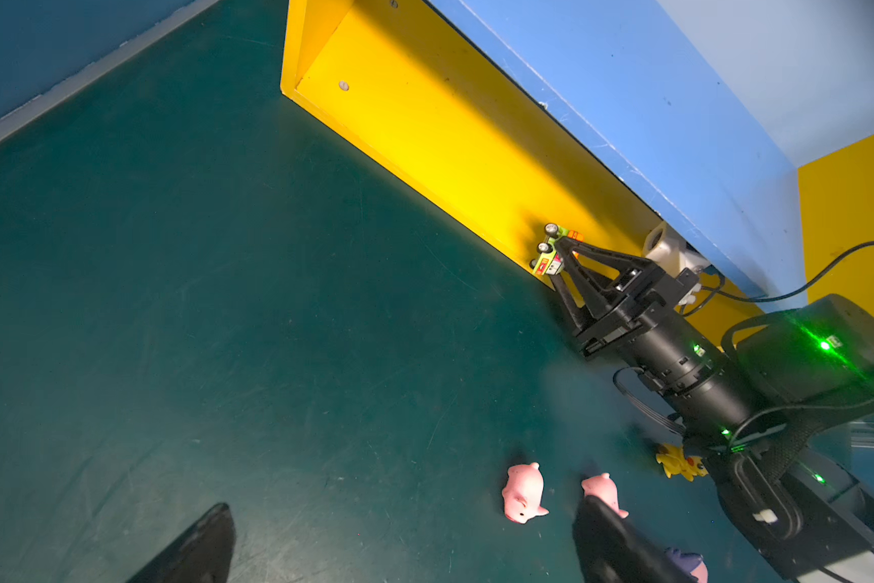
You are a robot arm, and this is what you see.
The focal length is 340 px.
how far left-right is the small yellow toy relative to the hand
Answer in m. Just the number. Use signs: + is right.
+0.303

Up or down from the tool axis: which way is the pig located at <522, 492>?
down

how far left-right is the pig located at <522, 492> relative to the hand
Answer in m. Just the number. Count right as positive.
+0.102

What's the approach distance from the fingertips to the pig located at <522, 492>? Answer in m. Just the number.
0.134

